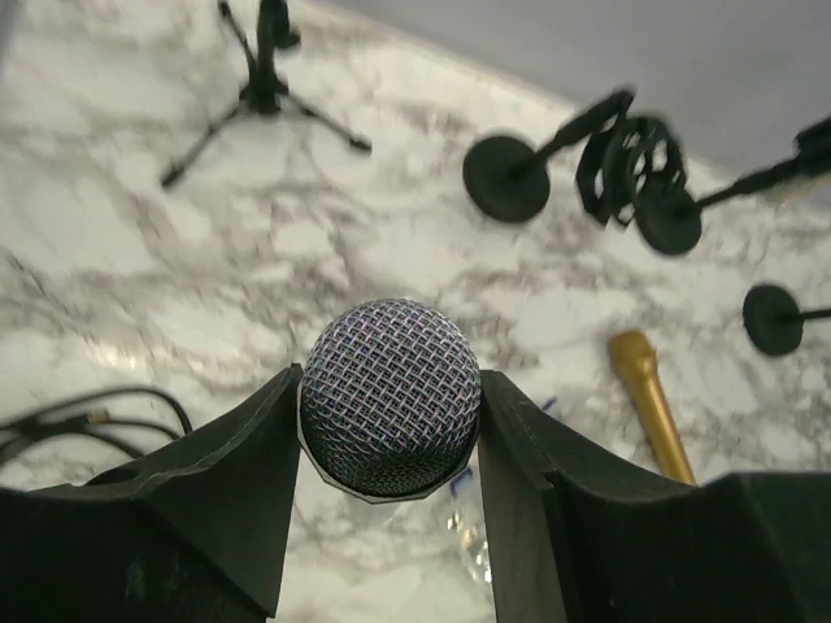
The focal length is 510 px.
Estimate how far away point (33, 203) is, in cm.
41.1
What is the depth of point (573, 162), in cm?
63.5
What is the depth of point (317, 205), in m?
0.502
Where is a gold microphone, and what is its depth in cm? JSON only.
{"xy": [632, 356], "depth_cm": 57.4}
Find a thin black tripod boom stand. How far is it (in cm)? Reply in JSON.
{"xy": [264, 94], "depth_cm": 43.4}
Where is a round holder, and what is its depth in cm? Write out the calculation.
Position in the image: (509, 200)
Endpoints: (478, 141), (533, 217)
Size in pixels = sqrt((533 - 478)^2 + (217 - 141)^2) = 94 px
True size ≈ 10.5 cm
Distance = focal length * true size / size in pixels = 510 * 10.5 / 94 = 57.0 cm
